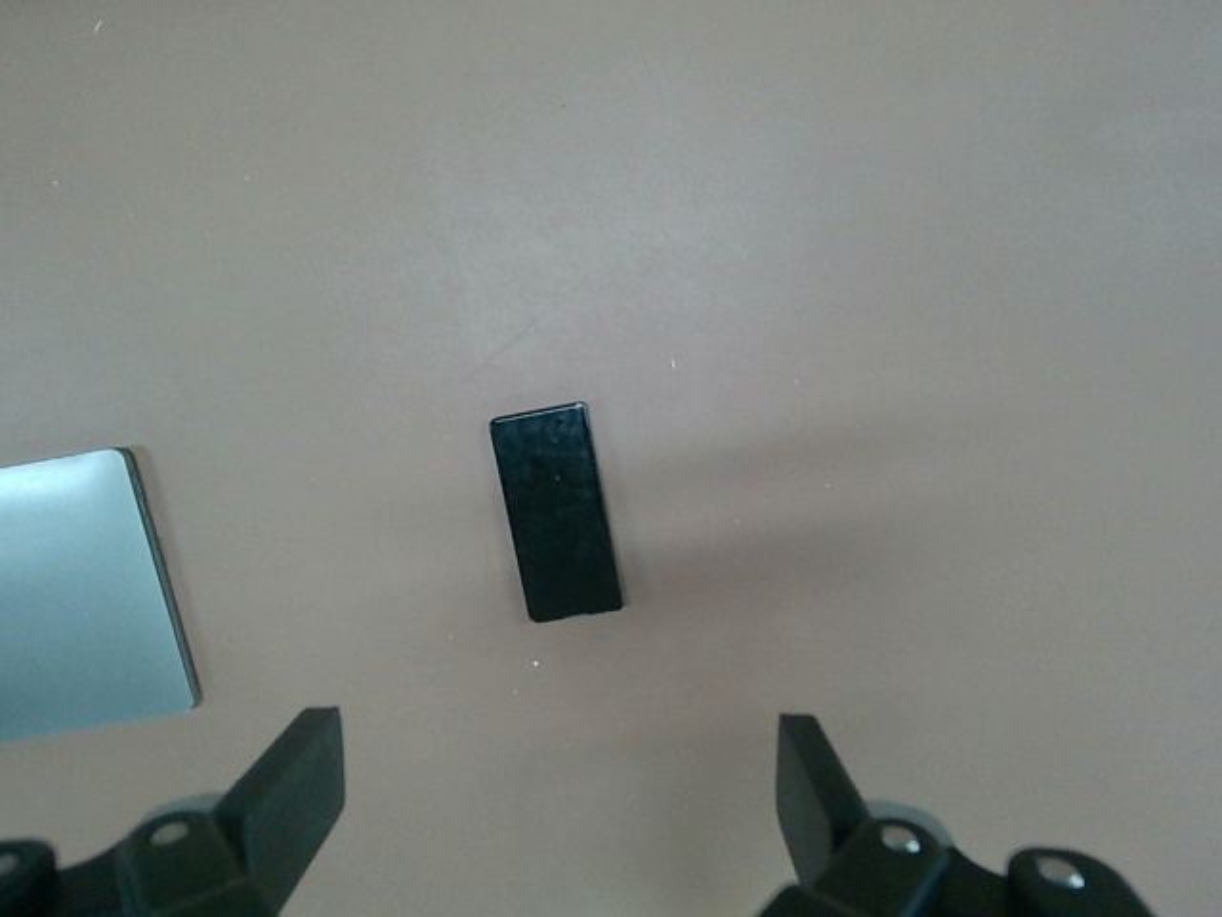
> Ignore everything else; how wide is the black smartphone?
Approx. 0.07 m.
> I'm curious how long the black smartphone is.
Approx. 0.16 m.
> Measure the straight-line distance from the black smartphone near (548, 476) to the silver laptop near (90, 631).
Approx. 0.38 m.
